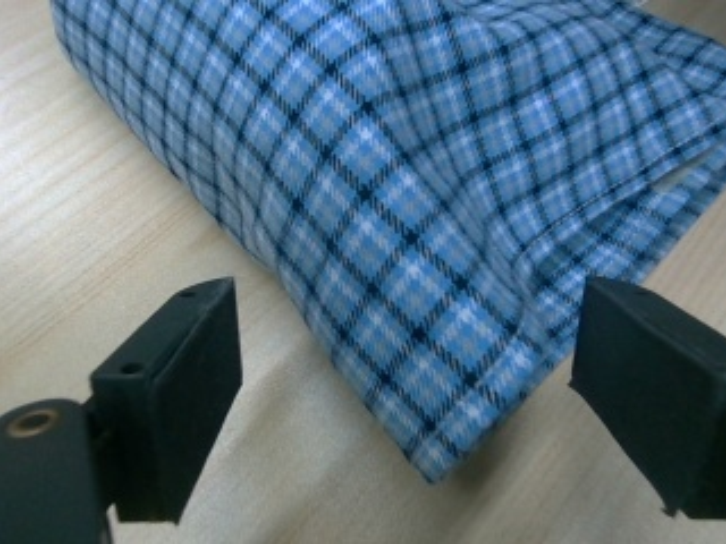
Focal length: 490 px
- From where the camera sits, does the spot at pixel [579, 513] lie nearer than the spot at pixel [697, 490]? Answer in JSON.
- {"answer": false}
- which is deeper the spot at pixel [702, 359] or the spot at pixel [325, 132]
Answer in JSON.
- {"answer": "spot at pixel [325, 132]"}
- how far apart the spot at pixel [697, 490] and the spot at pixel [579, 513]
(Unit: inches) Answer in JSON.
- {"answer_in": 1.8}
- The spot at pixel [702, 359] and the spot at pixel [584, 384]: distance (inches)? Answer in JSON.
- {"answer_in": 1.4}
